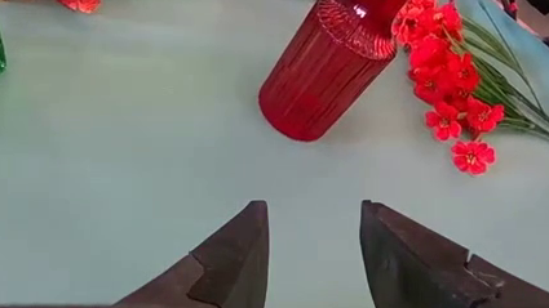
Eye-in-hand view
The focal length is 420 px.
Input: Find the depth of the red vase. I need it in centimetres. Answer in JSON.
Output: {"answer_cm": 24.3}
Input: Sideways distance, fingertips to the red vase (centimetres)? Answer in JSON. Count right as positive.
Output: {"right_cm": 2.5}
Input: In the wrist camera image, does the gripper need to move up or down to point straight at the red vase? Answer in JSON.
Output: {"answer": "up"}
